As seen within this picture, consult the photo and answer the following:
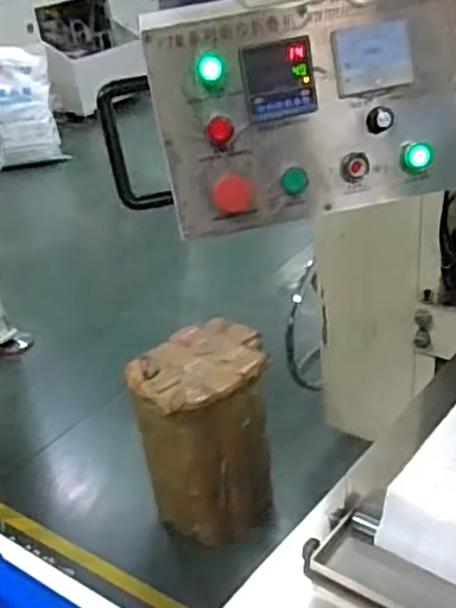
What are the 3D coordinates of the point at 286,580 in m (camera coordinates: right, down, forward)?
(0.074, 0.349, 0.865)

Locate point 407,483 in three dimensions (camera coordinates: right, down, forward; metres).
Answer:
(0.235, 0.235, 0.899)

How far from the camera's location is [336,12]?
0.748 m

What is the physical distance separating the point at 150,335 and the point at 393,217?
1.613 meters

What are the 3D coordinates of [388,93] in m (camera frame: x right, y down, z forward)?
(0.176, -0.228, 0.784)

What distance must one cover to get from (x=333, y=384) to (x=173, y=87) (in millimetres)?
1183

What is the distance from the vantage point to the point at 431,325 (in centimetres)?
155.8

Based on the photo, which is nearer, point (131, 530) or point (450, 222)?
point (450, 222)

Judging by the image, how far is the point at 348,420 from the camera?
71.16 inches

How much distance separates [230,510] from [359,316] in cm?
57.6

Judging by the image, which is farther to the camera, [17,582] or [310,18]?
[17,582]

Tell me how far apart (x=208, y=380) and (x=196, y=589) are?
0.555m

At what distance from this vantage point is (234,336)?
1809mm

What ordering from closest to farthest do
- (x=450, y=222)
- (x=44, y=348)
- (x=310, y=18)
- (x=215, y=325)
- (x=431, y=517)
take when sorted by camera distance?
(x=310, y=18)
(x=431, y=517)
(x=450, y=222)
(x=215, y=325)
(x=44, y=348)

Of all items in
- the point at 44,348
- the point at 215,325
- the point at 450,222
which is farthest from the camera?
the point at 44,348

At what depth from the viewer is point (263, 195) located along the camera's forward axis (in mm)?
792

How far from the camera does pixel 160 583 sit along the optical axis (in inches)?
73.93

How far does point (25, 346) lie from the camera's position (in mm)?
2829

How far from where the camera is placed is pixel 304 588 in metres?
0.851

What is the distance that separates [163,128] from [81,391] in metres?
1.984

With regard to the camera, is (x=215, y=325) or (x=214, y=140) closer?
(x=214, y=140)

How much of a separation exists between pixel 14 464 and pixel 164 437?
0.919m

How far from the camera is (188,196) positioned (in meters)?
0.805
